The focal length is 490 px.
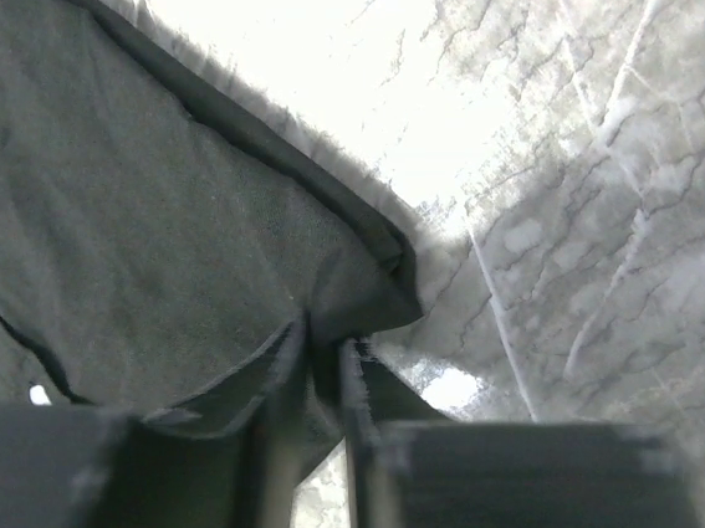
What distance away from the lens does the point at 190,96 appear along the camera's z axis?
0.143 meters

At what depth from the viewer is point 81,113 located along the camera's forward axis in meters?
0.156

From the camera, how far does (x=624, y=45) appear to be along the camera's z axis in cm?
10.3

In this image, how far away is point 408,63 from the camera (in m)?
0.125

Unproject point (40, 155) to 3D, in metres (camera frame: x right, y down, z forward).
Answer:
(-0.108, -0.037, 0.165)

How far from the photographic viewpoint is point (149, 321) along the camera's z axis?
0.534 feet

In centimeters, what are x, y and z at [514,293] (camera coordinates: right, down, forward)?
(4.3, 0.8, 12.9)

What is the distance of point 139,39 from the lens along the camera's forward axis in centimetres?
14.9

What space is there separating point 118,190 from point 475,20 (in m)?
0.119

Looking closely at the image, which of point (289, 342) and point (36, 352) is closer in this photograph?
point (289, 342)

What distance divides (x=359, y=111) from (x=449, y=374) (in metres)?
0.081

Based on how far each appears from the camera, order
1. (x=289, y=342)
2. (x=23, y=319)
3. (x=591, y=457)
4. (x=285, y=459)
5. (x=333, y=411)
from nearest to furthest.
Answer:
(x=591, y=457), (x=285, y=459), (x=289, y=342), (x=333, y=411), (x=23, y=319)

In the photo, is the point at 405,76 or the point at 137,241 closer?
the point at 405,76

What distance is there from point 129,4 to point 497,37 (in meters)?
0.123

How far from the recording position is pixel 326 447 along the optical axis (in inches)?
6.37

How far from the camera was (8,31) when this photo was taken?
15.5cm

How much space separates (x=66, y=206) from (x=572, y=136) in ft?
0.524

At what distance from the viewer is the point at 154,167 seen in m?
0.151

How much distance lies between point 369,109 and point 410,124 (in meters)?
0.013

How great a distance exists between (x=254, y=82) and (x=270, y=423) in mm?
109

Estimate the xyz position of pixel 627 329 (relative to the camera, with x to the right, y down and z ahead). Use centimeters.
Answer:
(6.7, 1.6, 11.9)

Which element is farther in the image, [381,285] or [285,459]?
[381,285]

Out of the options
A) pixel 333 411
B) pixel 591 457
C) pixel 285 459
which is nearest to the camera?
pixel 591 457
